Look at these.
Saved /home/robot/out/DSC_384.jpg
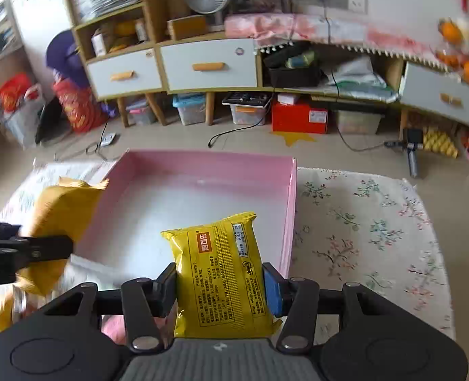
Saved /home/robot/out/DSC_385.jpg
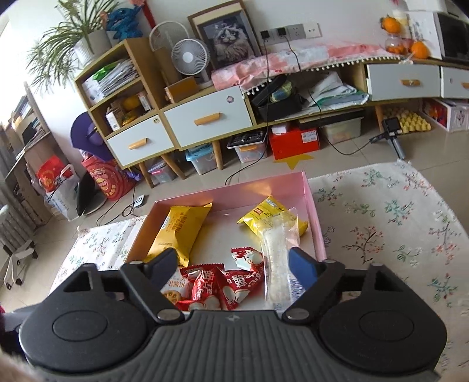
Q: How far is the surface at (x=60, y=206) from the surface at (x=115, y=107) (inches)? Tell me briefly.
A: roughly 37.3 in
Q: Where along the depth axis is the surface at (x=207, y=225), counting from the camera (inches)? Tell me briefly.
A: Roughly 13.4 in from the viewpoint.
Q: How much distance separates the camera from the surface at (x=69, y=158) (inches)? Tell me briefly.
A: The surface at (x=69, y=158) sits about 57.0 in away.
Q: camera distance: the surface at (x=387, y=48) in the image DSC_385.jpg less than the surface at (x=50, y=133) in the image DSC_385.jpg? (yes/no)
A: Yes
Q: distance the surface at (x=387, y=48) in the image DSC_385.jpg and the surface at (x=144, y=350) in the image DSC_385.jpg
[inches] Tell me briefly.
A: Estimated: 52.0 in.
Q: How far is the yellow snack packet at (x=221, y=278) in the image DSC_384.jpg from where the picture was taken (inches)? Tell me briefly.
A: About 4.7 in from the camera.
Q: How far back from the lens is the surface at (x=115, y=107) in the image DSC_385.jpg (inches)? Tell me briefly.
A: Roughly 38.4 in from the viewpoint.
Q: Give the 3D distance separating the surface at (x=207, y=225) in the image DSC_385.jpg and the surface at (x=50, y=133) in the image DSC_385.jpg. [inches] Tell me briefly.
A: My estimate is 73.9 in.
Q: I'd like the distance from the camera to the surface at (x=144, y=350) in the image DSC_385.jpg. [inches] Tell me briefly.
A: It's about 1.6 in away.
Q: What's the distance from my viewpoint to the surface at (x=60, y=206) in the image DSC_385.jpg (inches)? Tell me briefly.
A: Around 51.5 in.
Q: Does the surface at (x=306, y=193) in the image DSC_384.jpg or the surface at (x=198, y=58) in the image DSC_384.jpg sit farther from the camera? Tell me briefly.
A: I think the surface at (x=198, y=58) in the image DSC_384.jpg.
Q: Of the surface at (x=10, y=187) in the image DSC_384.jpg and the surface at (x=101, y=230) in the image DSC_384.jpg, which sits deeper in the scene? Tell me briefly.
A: It's the surface at (x=10, y=187) in the image DSC_384.jpg.
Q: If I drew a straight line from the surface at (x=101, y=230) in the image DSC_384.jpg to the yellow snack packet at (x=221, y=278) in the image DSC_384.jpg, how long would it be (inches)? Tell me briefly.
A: ~10.2 in
